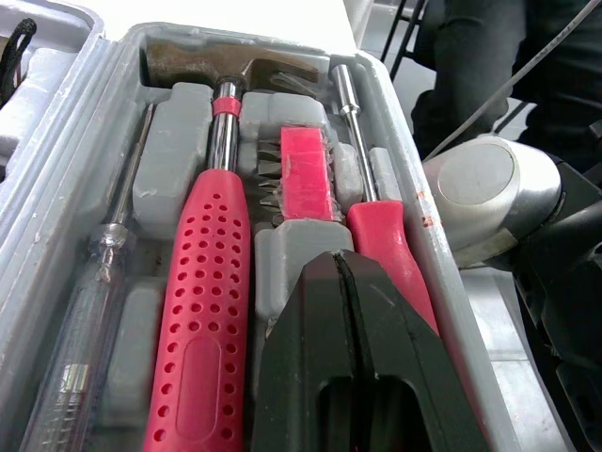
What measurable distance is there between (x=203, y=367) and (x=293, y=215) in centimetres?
5.0

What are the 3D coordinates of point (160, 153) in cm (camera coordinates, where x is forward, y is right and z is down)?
(11.7, -4.5, -2.3)

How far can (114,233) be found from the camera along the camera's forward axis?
10.1 cm

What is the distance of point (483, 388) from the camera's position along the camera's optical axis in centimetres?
8.2

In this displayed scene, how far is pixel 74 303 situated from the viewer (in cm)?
8.8

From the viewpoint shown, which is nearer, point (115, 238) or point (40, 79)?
point (115, 238)

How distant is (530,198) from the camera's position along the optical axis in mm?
216

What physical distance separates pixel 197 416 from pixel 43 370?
3.7 centimetres

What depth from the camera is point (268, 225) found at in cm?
11.3

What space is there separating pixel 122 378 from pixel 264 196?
6.5 centimetres

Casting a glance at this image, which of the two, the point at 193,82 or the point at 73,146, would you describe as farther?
the point at 193,82

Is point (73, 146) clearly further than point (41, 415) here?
Yes

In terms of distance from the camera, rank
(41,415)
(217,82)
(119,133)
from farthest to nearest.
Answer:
1. (217,82)
2. (119,133)
3. (41,415)

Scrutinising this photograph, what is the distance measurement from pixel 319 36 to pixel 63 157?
17.2 centimetres

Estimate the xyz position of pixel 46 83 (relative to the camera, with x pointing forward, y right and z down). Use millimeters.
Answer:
(125, -87, -49)

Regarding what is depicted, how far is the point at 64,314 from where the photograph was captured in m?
0.09

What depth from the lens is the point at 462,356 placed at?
0.09 meters

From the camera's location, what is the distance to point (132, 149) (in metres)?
0.12

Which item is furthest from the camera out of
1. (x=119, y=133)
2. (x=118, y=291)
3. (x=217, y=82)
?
(x=217, y=82)

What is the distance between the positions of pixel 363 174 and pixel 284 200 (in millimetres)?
32

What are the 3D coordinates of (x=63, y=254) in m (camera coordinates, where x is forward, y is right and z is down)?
(0.092, -0.060, 0.007)

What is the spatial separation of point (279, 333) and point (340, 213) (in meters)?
0.06

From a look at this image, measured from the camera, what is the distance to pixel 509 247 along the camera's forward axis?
0.24 m
